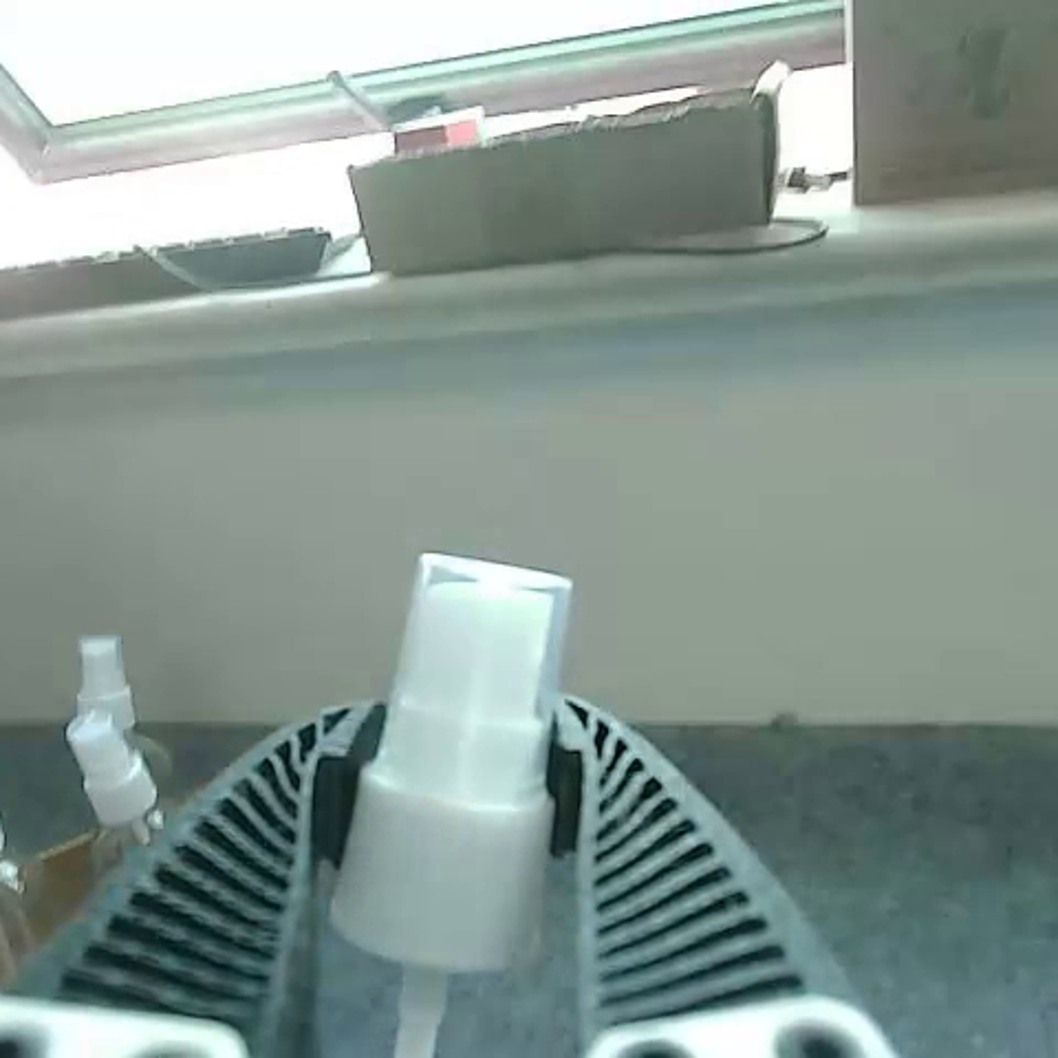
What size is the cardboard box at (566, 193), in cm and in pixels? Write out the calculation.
Actual size ≈ 17.8 cm
Edges: (369, 240), (776, 143)
Size in the image = √((776 − 369)² + (240 − 143)²) = 418 px
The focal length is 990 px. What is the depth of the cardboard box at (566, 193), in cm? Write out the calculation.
Depth = focal length × actual size ÷ size in the image = 990 × 17.8 ÷ 418 = 42.2 cm
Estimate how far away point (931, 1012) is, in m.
0.36
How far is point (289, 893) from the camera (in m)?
0.09
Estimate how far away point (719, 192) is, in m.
0.41
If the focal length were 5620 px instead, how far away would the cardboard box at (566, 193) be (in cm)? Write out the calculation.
Depth = focal length × actual size ÷ size in the image = 5620 × 17.8 ÷ 418 = 239.3 cm
